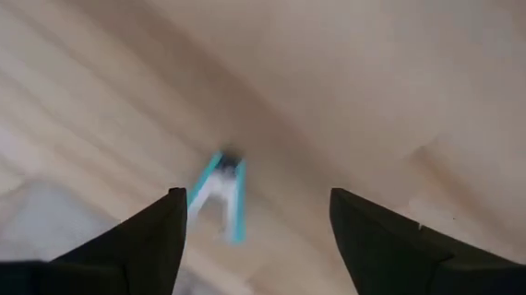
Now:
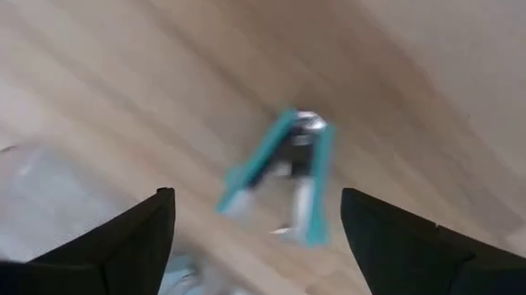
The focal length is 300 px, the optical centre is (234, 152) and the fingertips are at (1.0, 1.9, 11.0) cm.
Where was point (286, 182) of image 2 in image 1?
[220, 199]
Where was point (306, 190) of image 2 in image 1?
[233, 205]
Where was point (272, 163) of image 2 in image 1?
[211, 187]
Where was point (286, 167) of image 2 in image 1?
[220, 190]
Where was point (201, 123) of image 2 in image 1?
[157, 162]
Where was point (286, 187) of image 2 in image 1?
[220, 203]
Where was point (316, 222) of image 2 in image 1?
[237, 224]
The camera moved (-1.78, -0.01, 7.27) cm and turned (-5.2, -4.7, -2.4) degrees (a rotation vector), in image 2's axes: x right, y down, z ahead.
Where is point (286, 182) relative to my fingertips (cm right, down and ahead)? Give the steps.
Match in image 1: (220, 199)
Lens distortion: small
With the camera's turn undone = (220, 199) rotated by (5.2, 4.7, 2.4) degrees = (243, 171)
Parallax in x = 243 - 286 = -43 px
Pixels from centre = 243 - 234 = 9 px
Depth = (focal length × move right - pixels from centre × move ahead) / parallax = (300 × (-1.78) - 9 × 7.27) / (-43) = (-534 - 65.43) / (-43) = -599.43 / (-43) = 13.9 cm
Right of the camera = (x - centre x) × depth / focal length = (286 - 234) × 13.9 / 300 = 2.4 cm
Down from the camera = (y - centre y) × depth / focal length = (182 - 152) × 13.9 / 300 = 1.4 cm
Offset = (right, down, depth) - fingertips = (2.4, 1.4, 13.9) - (1.0, 1.9, 11.0) = (1.4, -0.5, 2.9) cm
Between the fingers? no
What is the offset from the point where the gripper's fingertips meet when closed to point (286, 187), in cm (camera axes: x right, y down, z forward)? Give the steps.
Match in image 1: (220, 203)
Lens distortion: small
With the camera's turn undone = (220, 203) rotated by (5.2, 4.7, 2.4) degrees = (243, 175)
Parallax in x = 243 - 286 = -43 px
Pixels from centre = 243 - 234 = 9 px
Depth = (focal length × move right - pixels from centre × move ahead) / parallax = (300 × (-1.78) - 9 × 7.27) / (-43) = (-534 - 65.43) / (-43) = -599.43 / (-43) = 13.9 cm
Right of the camera = (x - centre x) × depth / focal length = (286 - 234) × 13.9 / 300 = 2.4 cm
Down from the camera = (y - centre y) × depth / focal length = (187 - 152) × 13.9 / 300 = 1.6 cm
Offset = (right, down, depth) - fingertips = (2.4, 1.6, 13.9) - (1.0, 1.9, 11.0) = (1.4, -0.3, 2.9) cm
Between the fingers? no
